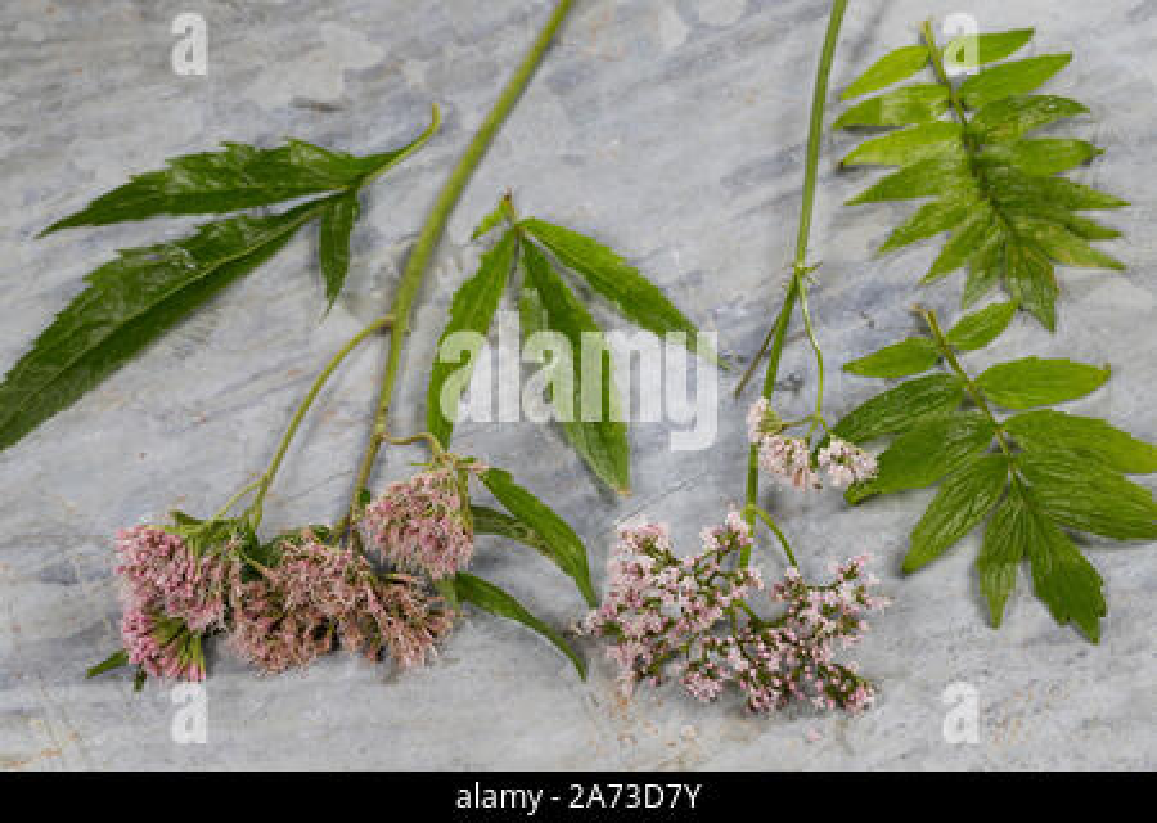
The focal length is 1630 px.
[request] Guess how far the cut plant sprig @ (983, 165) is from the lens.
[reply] 0.539 meters
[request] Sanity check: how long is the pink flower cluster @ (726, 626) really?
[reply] 0.081 meters
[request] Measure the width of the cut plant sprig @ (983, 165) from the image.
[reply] 0.081 meters
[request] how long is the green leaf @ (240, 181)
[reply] 0.136 meters
